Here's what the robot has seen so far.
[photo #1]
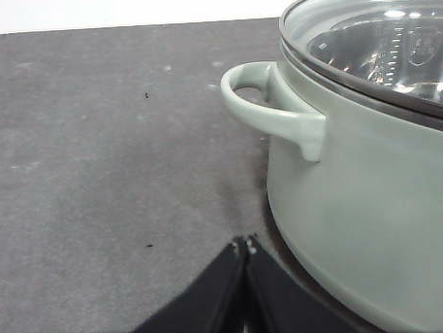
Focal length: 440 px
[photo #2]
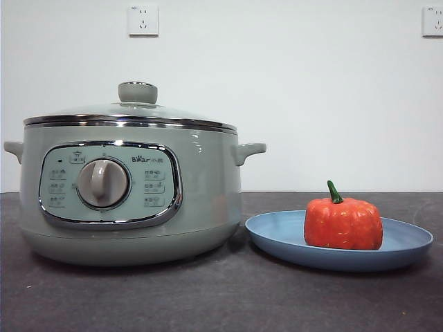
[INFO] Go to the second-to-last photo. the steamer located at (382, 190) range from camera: 18.5 centimetres
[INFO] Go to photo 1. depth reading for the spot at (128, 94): 51.0 centimetres
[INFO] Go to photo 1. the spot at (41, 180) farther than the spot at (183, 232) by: 5.9 centimetres
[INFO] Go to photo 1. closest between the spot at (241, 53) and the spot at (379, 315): the spot at (379, 315)
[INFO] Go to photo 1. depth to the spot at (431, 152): 16.4 centimetres
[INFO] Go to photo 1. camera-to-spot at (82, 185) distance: 36.7 centimetres
